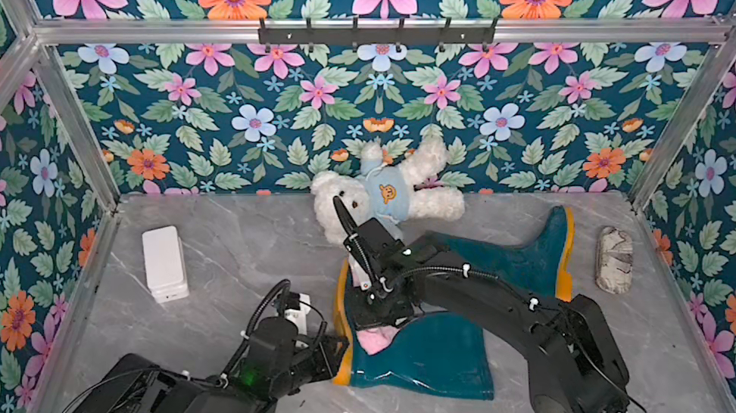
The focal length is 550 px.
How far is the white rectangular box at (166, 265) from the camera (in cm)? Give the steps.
Actual span ≈ 15.5 cm
Opposite edges: (160, 227), (171, 303)
Span in pixels = √((171 - 160)² + (303 - 227)²) = 77 px
Distance = focal length × actual span / span in pixels = 550 × 15.5 / 77 = 110.7 cm
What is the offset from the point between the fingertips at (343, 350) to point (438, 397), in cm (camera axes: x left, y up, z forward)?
-16.0, -7.8, -0.6
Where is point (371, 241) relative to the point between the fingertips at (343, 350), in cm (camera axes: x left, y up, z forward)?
-4.1, 18.4, -15.6
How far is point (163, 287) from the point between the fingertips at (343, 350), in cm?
36.6
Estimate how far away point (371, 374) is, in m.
0.912
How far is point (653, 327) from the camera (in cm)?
101.7
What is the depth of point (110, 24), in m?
0.952
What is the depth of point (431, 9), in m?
0.937
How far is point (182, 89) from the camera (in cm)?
105.8
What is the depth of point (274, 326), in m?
0.775
